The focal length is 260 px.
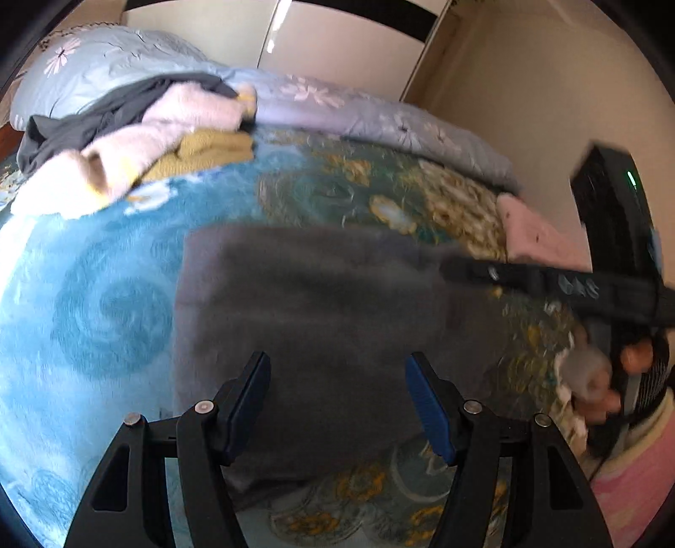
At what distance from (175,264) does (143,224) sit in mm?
87

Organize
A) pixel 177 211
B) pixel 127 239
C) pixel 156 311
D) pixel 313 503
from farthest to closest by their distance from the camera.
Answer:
pixel 177 211, pixel 127 239, pixel 156 311, pixel 313 503

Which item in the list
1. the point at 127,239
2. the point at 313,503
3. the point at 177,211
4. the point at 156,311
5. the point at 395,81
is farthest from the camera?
the point at 395,81

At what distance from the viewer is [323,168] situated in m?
0.417

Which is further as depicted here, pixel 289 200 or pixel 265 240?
pixel 289 200

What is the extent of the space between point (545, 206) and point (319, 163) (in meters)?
1.999

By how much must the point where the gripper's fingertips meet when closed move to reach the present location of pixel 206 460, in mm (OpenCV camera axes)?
(-33, 9, -81)

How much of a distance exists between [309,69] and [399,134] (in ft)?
4.034

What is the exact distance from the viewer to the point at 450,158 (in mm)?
658

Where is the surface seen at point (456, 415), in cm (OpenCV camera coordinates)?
(3.9, 4.1, 7.0)

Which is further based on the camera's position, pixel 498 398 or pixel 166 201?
pixel 166 201

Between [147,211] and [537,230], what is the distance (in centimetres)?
72.2

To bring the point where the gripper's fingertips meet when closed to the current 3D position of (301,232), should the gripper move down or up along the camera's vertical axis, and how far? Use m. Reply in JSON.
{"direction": "up", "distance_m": 0.080}

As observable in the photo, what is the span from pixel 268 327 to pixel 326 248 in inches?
3.08

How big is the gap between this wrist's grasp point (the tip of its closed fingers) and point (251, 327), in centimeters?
5.7

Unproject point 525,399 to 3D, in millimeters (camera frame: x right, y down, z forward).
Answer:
(234, 137, 236)

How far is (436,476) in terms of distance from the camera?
0.538ft

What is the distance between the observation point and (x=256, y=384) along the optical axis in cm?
9.3

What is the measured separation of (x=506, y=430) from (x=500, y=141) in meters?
2.693

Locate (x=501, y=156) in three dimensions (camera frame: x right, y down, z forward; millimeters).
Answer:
(649, -520, 765)

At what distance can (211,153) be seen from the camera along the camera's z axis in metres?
0.337

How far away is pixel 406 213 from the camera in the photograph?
39.7 centimetres

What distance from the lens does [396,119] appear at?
64.0 cm

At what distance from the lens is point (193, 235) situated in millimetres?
190

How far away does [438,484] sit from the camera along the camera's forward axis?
0.523 ft

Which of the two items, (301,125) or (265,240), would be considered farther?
(301,125)

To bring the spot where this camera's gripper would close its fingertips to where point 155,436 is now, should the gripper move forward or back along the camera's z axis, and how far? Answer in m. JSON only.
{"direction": "back", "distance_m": 0.074}
